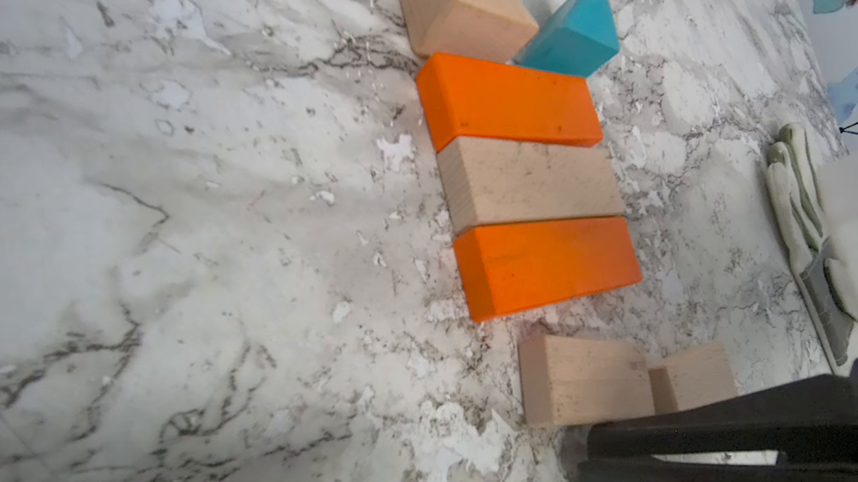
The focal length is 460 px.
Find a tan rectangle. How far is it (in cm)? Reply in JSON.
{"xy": [507, 182], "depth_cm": 16.7}
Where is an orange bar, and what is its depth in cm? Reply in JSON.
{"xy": [485, 99], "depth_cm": 16.8}
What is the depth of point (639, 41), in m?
0.286
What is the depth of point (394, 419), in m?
0.136
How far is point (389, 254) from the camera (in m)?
0.147
